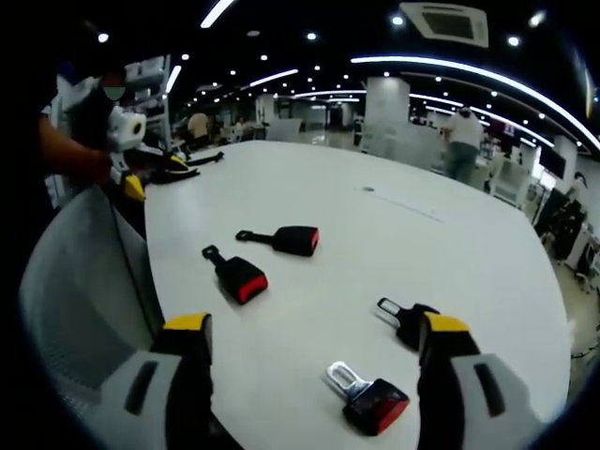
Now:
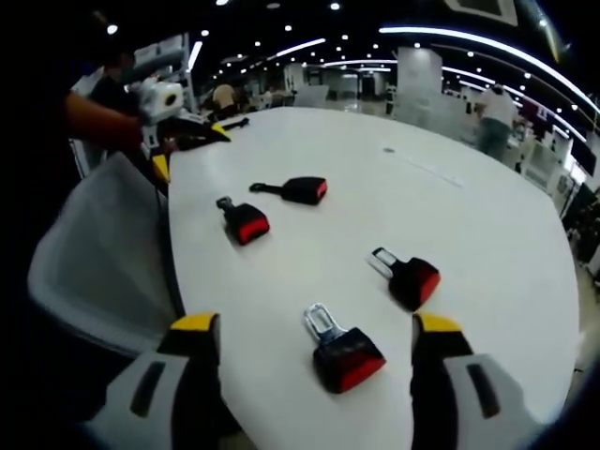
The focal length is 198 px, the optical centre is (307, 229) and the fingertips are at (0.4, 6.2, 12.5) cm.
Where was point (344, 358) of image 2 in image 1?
[377, 408]
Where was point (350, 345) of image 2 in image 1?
[379, 396]
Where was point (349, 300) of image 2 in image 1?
[362, 352]
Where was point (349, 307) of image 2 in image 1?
[364, 359]
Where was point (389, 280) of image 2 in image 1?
[397, 329]
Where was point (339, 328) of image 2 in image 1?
[363, 381]
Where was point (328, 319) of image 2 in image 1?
[350, 375]
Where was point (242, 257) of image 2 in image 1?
[243, 318]
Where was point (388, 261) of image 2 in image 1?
[393, 310]
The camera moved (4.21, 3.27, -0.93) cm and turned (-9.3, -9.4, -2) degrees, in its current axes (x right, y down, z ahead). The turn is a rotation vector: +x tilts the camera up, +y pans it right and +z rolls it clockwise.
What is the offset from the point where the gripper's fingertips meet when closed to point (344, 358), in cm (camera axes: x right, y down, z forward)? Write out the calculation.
In image 1: (377, 408)
Lens distortion: too large to triangulate
Estimated depth ≈ 12.5 cm
Right of the camera ≈ 2.8 cm
Down from the camera ≈ 9.8 cm
From the fingertips = (right, down, depth) - fingertips = (2.8, 9.8, 12.5) - (0.4, 6.2, 12.5) = (2.4, 3.6, 0.0) cm
Would the fingertips close on that exact spot? no
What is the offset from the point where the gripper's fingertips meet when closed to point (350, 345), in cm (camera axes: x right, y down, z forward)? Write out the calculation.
In image 1: (379, 396)
Lens distortion: too large to triangulate
Estimated depth ≈ 13.4 cm
Right of the camera ≈ 3.4 cm
Down from the camera ≈ 9.1 cm
From the fingertips = (right, down, depth) - fingertips = (3.4, 9.1, 13.4) - (0.4, 6.2, 12.5) = (3.0, 2.9, 0.9) cm
Would the fingertips close on that exact spot? no
